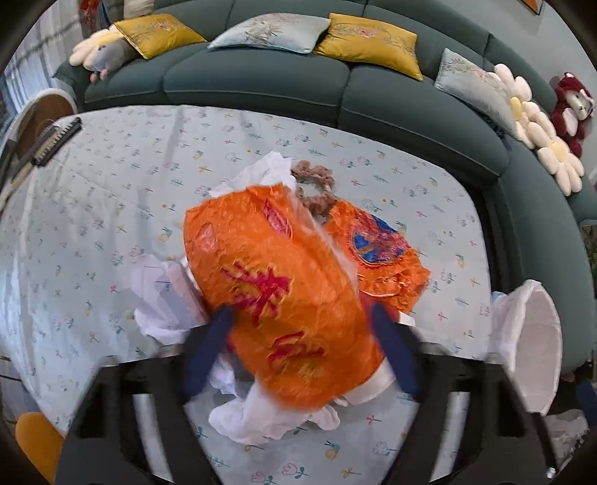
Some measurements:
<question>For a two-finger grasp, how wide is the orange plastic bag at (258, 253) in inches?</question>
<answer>roughly 2.4 inches</answer>
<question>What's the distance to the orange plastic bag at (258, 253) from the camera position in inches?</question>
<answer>roughly 4.3 inches</answer>
